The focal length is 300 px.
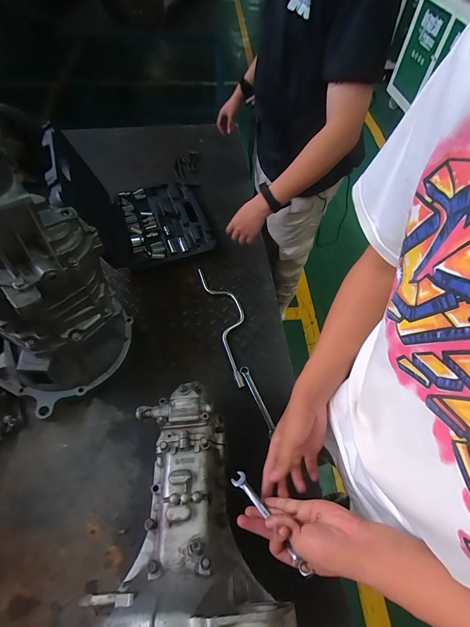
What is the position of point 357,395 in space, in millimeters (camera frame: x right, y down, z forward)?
(157, 105, 386)

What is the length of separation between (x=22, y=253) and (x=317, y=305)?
4.703 feet

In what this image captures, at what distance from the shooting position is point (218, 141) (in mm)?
1260

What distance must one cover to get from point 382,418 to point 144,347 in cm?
62.1

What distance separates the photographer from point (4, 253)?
40.6cm

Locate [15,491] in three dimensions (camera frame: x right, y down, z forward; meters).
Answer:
(-0.458, 0.370, 0.630)

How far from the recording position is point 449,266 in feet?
0.77

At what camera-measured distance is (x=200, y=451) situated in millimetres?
517

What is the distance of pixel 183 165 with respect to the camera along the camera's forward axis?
3.709ft

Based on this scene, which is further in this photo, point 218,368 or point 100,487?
point 218,368

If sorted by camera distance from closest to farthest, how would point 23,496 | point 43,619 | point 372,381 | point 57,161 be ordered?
point 372,381
point 43,619
point 23,496
point 57,161

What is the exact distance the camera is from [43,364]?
58.3 cm

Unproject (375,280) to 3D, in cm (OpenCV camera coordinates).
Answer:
(19.7, -4.6, 42.3)

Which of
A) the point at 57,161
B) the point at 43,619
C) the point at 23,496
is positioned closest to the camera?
the point at 43,619

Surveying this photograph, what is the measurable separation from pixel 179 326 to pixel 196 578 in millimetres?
554

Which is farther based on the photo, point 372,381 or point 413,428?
point 372,381

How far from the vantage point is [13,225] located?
1.280 feet

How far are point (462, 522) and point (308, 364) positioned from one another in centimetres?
26.8

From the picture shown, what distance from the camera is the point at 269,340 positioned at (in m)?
0.84

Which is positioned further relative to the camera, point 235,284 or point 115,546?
point 235,284

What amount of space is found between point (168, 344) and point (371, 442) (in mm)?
578

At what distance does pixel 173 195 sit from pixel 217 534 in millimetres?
943

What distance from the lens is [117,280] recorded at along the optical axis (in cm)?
92.0
